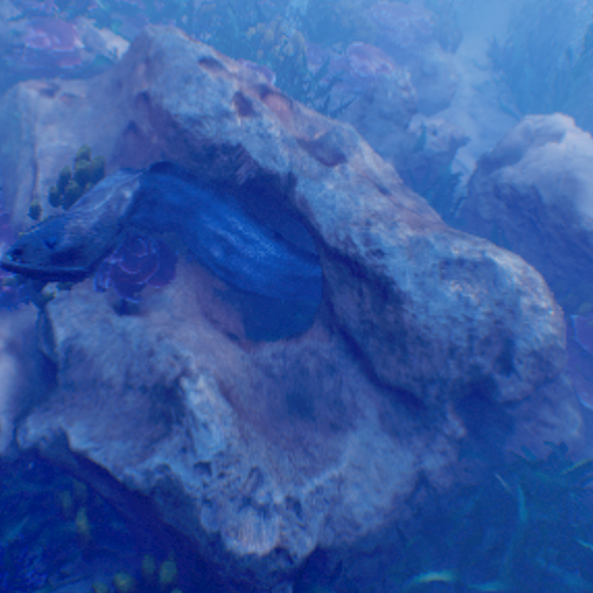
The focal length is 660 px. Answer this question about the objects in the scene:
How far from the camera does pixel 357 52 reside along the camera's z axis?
11.9 m

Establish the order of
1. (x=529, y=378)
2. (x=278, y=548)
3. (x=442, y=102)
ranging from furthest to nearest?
(x=442, y=102) → (x=529, y=378) → (x=278, y=548)

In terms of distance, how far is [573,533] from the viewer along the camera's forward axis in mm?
6831

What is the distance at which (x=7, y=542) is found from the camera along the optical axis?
6.17m

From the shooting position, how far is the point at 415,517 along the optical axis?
7.03 metres

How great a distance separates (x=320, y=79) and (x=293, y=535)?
7653mm

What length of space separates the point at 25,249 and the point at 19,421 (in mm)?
1889

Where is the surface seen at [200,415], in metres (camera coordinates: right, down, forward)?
(-0.82, 0.98, 5.76)

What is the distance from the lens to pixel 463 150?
12.7 meters

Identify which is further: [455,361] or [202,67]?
[202,67]

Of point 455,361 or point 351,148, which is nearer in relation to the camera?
point 455,361

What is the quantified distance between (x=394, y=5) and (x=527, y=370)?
11.4m

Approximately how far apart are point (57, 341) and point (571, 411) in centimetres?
557

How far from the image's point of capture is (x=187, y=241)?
7.51 m

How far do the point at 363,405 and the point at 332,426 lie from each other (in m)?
0.37

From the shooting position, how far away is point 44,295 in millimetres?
6664

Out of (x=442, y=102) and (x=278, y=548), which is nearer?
(x=278, y=548)

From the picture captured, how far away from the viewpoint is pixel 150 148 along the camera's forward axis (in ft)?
24.4

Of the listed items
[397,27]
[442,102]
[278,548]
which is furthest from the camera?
[397,27]

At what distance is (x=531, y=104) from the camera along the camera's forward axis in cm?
1305

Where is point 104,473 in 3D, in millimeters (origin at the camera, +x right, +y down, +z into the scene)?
(-1714, 1545, 6091)

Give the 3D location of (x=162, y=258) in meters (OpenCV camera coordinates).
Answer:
(-1.49, -0.46, 7.37)

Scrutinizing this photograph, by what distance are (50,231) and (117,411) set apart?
180 centimetres
